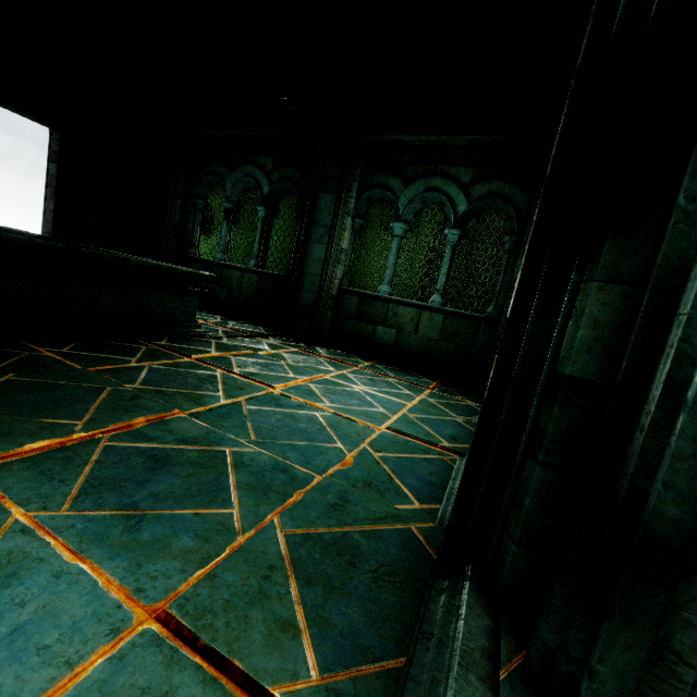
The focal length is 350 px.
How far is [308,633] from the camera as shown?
3.47 feet

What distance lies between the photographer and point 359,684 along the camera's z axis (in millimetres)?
948

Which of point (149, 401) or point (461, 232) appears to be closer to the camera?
point (149, 401)

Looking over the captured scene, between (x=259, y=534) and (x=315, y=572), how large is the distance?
0.28 metres

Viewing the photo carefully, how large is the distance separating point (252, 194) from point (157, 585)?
2030 inches

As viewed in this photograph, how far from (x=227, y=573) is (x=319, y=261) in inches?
223

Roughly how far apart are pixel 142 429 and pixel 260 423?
0.79 meters

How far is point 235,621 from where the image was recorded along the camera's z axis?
1047 millimetres

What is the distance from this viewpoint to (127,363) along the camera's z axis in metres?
3.29

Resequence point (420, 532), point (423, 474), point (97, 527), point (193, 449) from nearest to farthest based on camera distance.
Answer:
1. point (97, 527)
2. point (420, 532)
3. point (193, 449)
4. point (423, 474)

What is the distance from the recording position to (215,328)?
6.02m

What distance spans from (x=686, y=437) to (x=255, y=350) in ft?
16.1

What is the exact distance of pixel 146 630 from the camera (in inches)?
39.3

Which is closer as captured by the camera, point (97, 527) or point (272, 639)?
point (272, 639)

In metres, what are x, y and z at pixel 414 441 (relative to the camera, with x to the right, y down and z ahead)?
(0.54, 0.77, 2.88)

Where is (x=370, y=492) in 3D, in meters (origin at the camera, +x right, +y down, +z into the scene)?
(0.13, 0.81, 1.97)

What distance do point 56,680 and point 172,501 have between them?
2.37ft

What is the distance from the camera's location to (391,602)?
1.23m

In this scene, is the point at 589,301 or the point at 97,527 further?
the point at 97,527

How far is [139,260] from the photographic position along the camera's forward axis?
4172 millimetres

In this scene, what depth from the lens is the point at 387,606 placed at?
121cm

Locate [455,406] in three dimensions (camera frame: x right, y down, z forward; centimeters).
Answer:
(133, 72, 433)

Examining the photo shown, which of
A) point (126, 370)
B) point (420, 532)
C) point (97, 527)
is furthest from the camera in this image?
point (126, 370)
